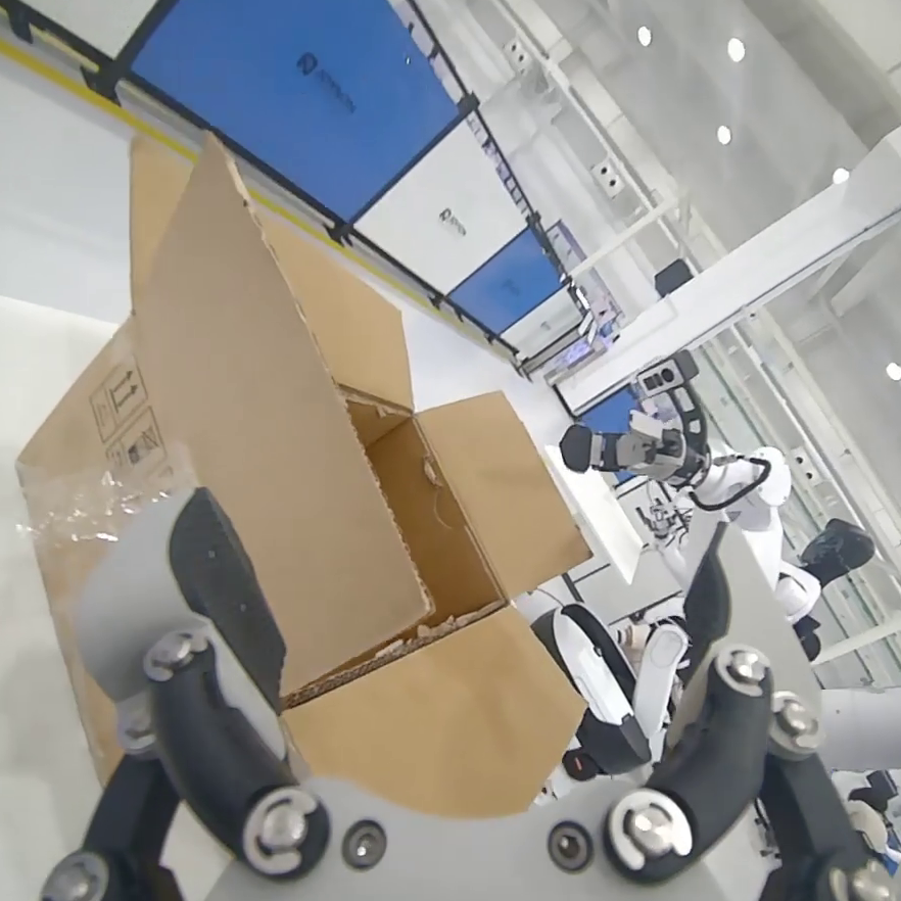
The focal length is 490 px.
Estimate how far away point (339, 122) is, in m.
2.351
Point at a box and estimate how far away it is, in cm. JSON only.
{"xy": [257, 376], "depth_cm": 20.5}
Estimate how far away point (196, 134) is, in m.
2.094
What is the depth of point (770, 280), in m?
5.249
